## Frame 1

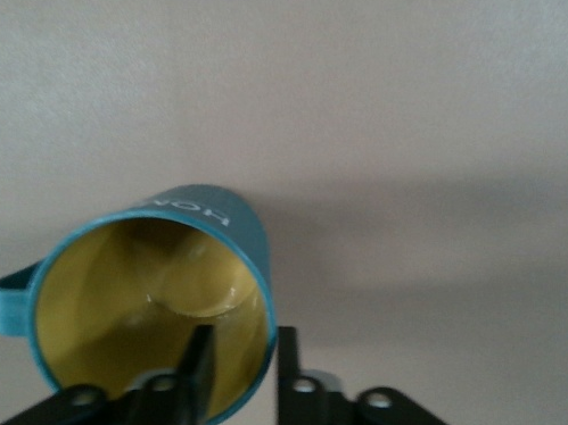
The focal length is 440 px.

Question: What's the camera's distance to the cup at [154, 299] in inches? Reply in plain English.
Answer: From the lens, the cup at [154, 299] is about 9.3 inches away.

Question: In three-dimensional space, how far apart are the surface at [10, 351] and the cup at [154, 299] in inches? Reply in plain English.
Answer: Going straight from the surface at [10, 351] to the cup at [154, 299] covers 3.6 inches.

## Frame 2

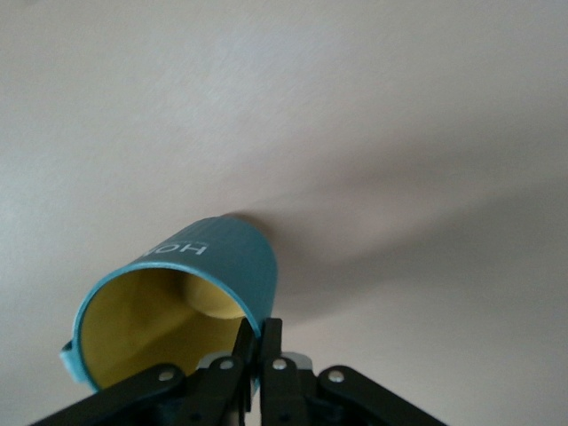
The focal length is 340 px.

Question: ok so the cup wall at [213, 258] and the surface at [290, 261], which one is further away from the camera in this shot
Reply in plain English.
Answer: Of the cup wall at [213, 258] and the surface at [290, 261], the more remote from the camera is the surface at [290, 261].

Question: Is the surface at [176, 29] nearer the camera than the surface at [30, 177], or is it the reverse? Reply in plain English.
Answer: Looking at the surface at [176, 29] and the surface at [30, 177], the camera sits closer to the surface at [176, 29].

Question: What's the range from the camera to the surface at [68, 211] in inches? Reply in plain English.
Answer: Seen from the camera, the surface at [68, 211] lies at a depth of 10.4 inches.

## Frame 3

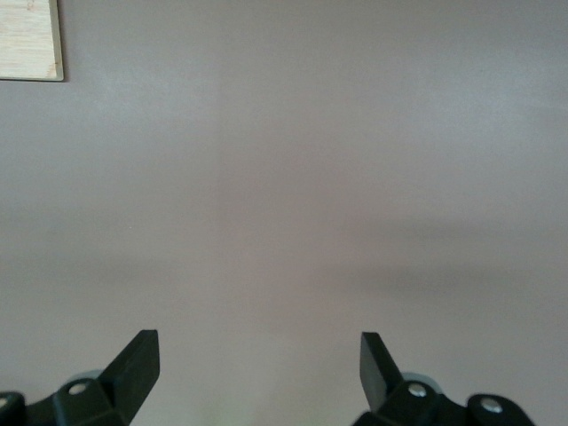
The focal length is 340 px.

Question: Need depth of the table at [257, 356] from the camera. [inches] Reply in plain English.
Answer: The camera is separated from the table at [257, 356] by 23.5 inches.

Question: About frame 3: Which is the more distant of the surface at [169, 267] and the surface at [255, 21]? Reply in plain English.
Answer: As for the surface at [169, 267] and the surface at [255, 21], the farther away is the surface at [169, 267].

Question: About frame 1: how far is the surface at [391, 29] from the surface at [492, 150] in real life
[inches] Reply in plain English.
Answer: The actual distance between the surface at [492, 150] and the surface at [391, 29] is close to 3.2 inches.

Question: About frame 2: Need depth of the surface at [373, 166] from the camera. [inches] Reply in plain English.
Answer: From where the picture was taken, the surface at [373, 166] is about 8.9 inches away.

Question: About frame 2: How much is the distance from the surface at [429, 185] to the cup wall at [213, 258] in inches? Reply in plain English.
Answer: The distance from the surface at [429, 185] to the cup wall at [213, 258] is 5.9 inches.

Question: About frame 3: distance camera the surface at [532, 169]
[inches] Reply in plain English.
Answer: The distance from the camera to the surface at [532, 169] is 20.8 inches.

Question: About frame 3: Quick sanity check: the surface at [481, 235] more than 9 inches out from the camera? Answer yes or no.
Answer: yes

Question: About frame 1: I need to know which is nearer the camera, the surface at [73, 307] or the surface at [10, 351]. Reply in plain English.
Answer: Of the surface at [73, 307] and the surface at [10, 351], the lower depth value goes to the surface at [73, 307].

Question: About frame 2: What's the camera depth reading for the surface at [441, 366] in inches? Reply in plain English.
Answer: The surface at [441, 366] lies at roughly 10.1 inches from the camera.

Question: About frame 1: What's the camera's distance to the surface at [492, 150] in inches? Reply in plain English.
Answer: Measured from the camera, the surface at [492, 150] is 9.1 inches away.

